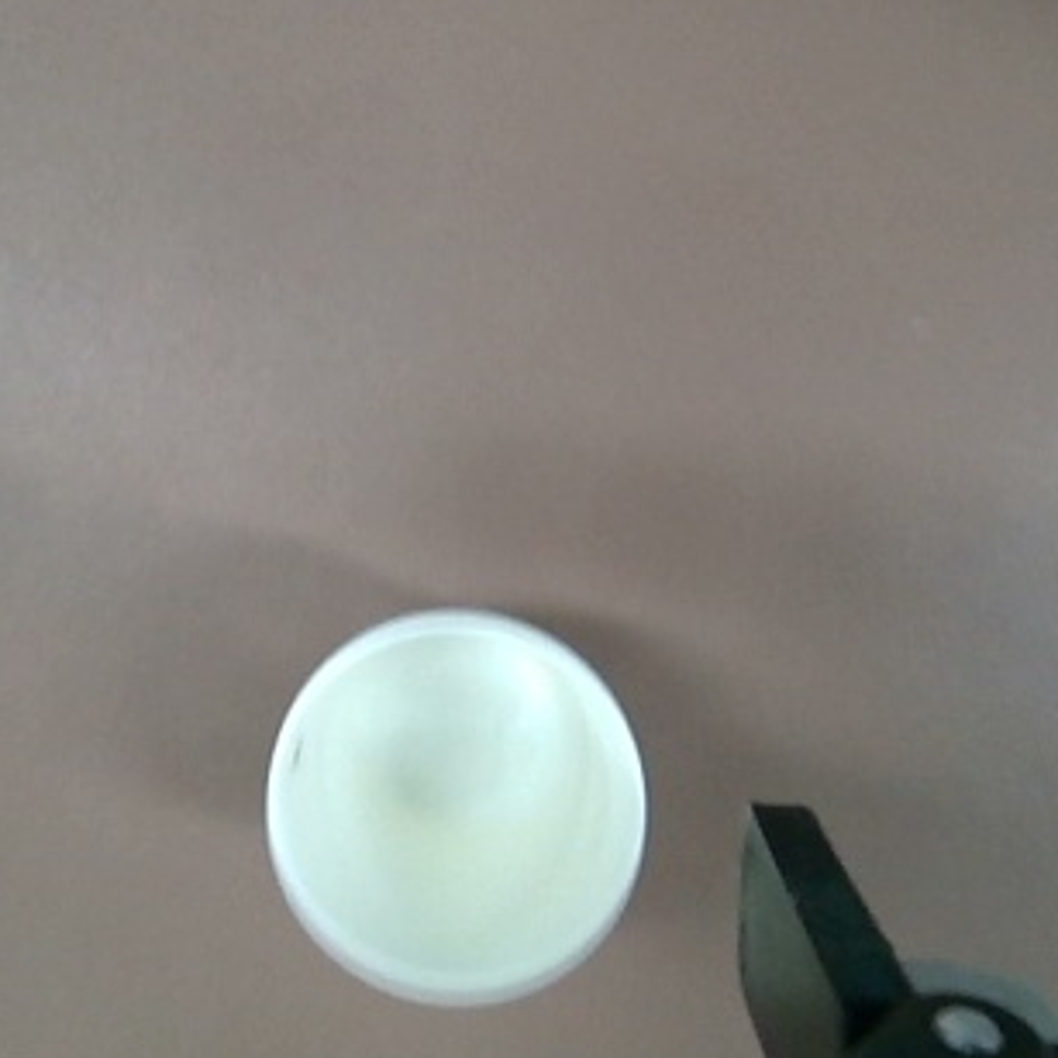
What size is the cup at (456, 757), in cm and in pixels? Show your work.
True span ≈ 7.9 cm
Endpoints: (456, 611), (456, 1004)
Span in pixels = 1004 - 611 = 393 px
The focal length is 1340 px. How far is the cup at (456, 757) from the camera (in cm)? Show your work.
Depth = focal length × true span / span in pixels = 1340 × 7.9 / 393 = 26.9 cm
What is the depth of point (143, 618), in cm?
35.9
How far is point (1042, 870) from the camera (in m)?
0.351
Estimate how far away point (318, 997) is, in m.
0.352
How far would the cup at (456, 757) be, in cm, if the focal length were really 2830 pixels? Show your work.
Depth = focal length × true span / span in pixels = 2830 × 7.9 / 393 = 56.9 cm
